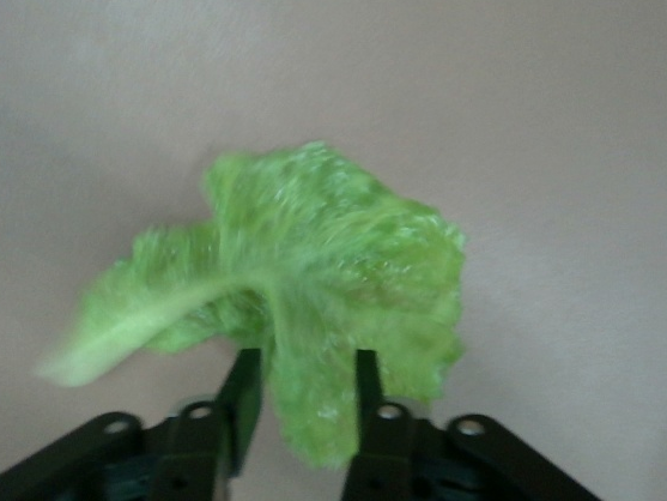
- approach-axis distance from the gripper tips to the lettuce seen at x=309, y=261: 0.023 m
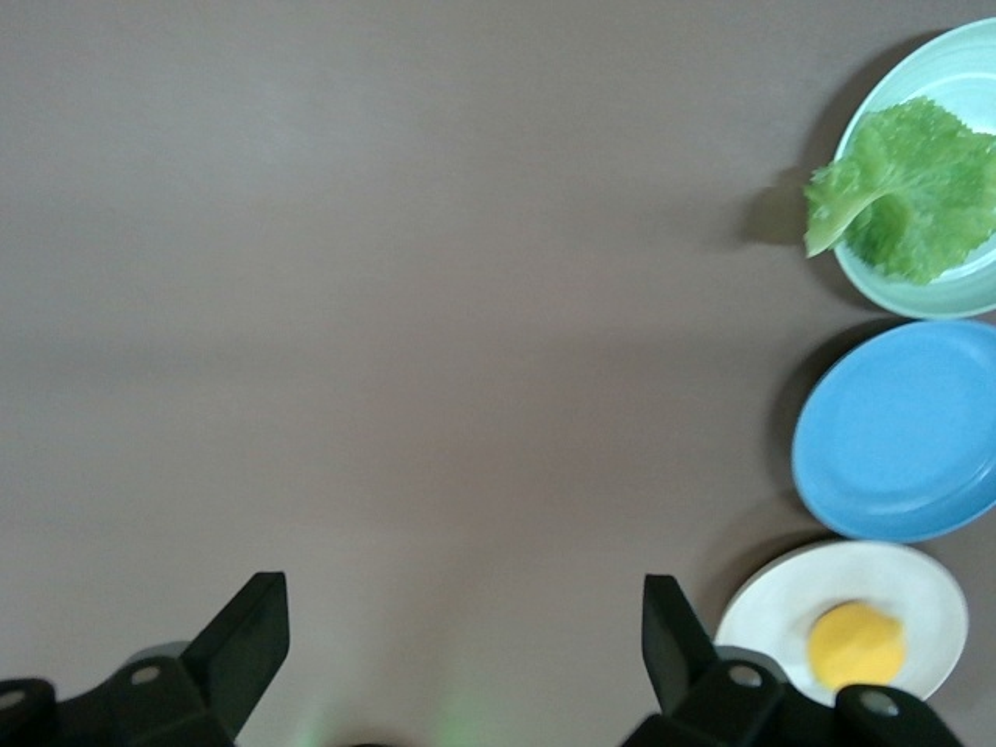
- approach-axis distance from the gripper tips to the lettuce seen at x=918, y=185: 0.274 m
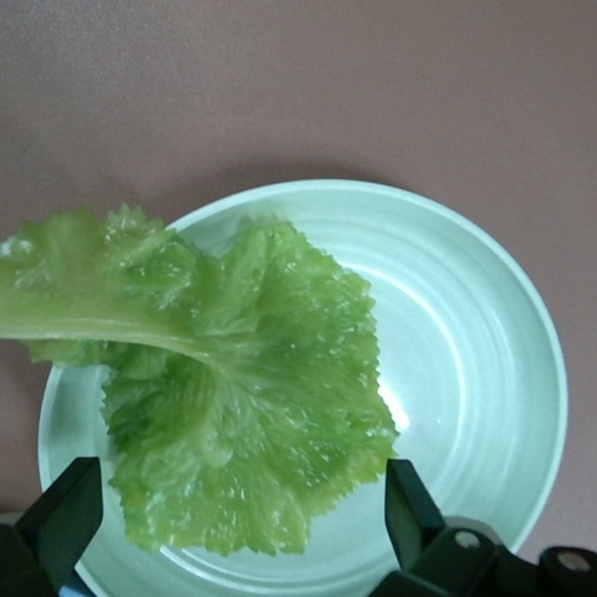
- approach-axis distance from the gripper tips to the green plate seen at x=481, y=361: 0.041 m
